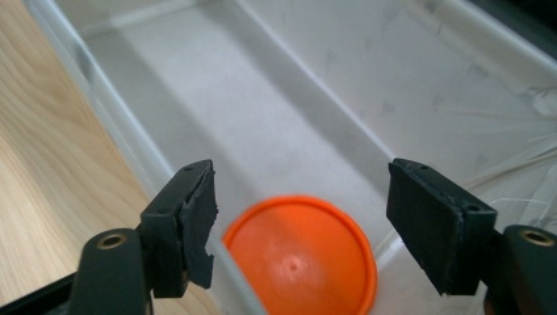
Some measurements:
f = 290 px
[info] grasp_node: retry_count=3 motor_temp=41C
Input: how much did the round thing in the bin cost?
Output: i can't tell what it cost from a photo.
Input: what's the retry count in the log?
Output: the retry count is 3.
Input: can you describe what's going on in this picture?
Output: a gripper with two dark fingers is over a pale, whitish bin with a flat orange disc lying in it. to the left of the bin there's a light wood-look surface, and some clear, shiny plastic-looking material shows on the right.
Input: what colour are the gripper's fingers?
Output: black
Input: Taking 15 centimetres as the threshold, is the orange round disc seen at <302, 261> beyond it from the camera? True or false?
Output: True.
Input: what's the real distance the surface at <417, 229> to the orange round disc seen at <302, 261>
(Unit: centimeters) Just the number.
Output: 22.2
